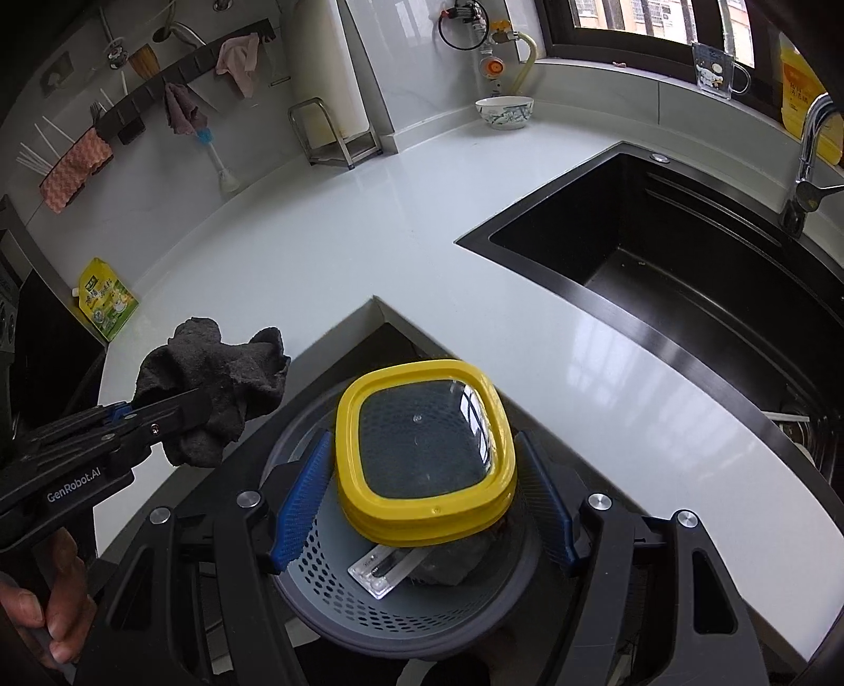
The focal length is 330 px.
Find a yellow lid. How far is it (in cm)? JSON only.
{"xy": [425, 455], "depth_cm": 11.0}
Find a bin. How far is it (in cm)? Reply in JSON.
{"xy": [402, 607], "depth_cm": 28.1}
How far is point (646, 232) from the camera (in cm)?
44.2
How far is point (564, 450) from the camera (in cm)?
17.4
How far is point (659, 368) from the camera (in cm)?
17.8
